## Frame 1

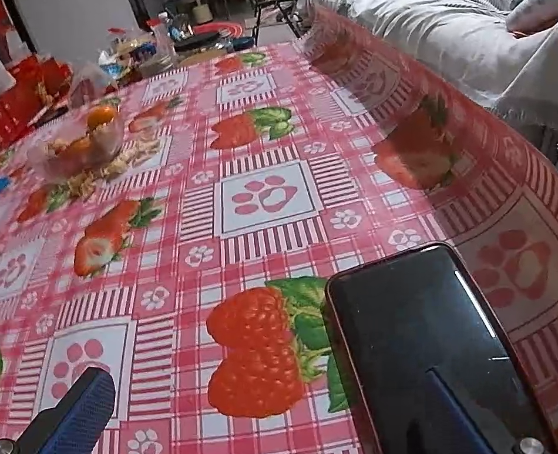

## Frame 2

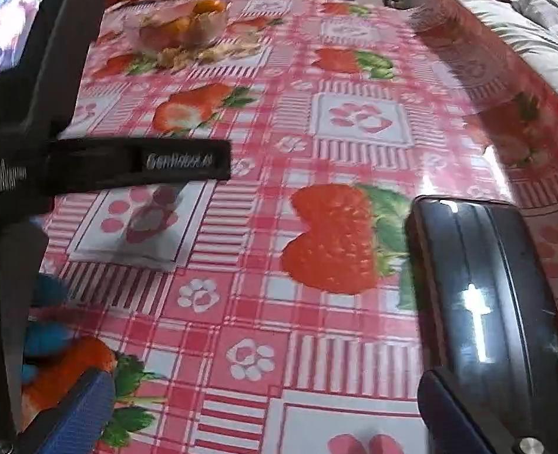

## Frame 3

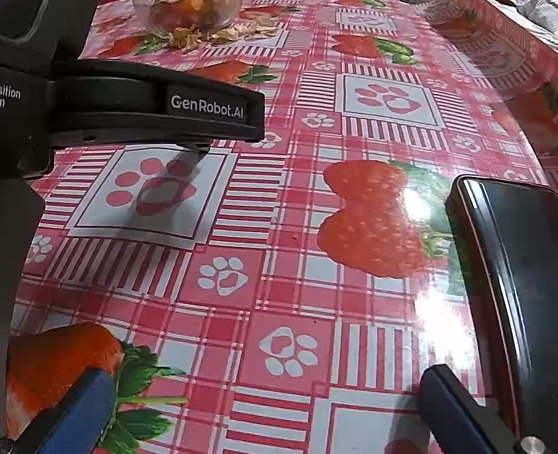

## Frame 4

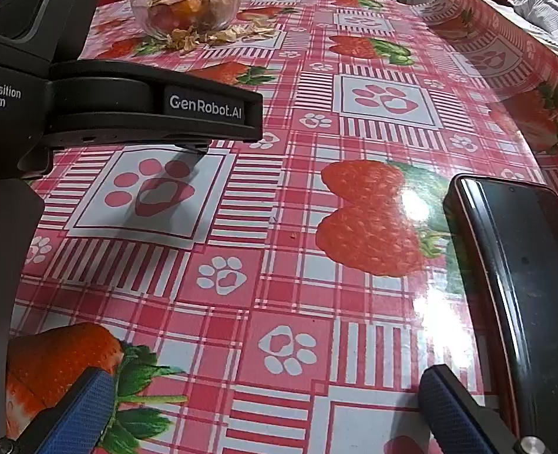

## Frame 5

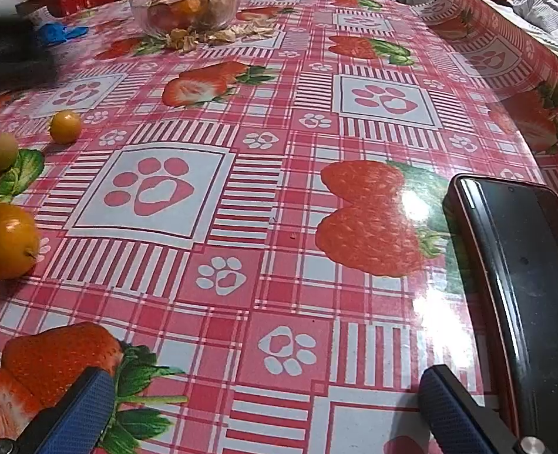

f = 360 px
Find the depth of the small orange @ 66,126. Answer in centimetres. I'd say 20.1 cm.
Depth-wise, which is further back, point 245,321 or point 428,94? Point 428,94 is deeper.
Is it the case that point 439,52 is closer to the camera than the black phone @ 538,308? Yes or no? No
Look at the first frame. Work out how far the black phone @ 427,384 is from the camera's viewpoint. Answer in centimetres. 10.1 cm or so.
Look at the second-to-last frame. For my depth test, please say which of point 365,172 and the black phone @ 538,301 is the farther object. Point 365,172, it's more distant.
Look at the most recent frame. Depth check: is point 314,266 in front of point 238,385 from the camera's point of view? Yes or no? No
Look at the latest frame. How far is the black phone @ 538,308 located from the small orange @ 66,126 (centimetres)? Around 27.6 cm, point to point.
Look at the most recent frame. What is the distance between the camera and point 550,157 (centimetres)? The camera is 19.9 cm from point 550,157.
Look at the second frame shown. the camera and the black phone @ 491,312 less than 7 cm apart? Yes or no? No
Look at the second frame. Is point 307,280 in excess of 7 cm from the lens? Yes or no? Yes
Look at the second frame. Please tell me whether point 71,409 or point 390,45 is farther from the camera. I think point 390,45.
